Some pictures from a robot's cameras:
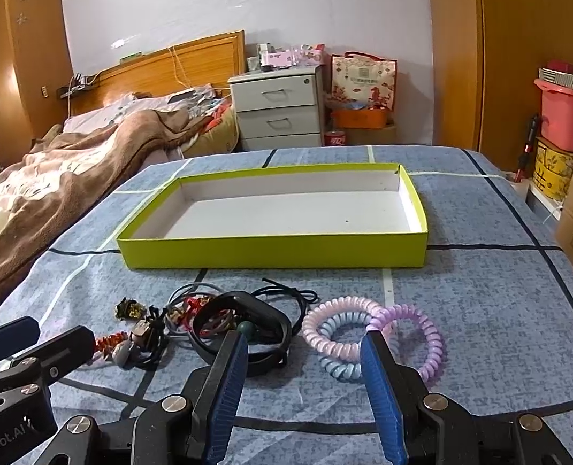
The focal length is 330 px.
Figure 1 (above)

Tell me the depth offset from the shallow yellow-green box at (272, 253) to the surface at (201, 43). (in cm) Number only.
140.1

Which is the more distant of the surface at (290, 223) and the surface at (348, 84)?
surface at (348, 84)

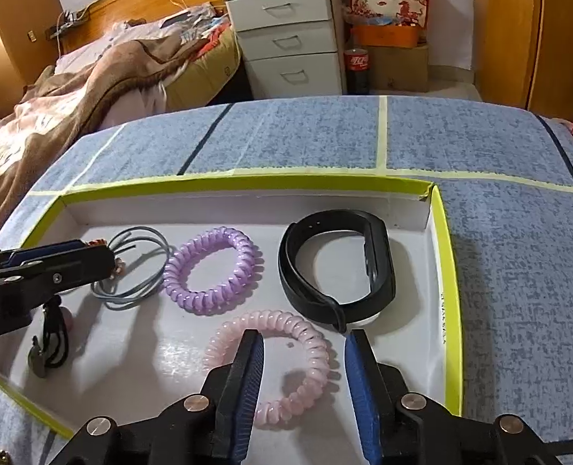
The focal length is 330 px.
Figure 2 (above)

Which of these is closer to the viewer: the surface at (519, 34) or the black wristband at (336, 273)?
black wristband at (336, 273)

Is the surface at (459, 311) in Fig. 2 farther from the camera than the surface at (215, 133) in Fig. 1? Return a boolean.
false

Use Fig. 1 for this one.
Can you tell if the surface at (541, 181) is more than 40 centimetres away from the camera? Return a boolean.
true

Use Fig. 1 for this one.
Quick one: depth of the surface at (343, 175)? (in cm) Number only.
37.1

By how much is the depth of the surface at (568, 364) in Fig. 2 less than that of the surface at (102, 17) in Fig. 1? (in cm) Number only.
162.4

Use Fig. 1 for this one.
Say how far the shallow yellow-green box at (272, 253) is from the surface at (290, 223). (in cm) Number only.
7.4

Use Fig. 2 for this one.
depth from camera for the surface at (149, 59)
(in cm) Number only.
97.8

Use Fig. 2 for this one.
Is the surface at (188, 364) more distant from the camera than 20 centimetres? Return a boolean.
false

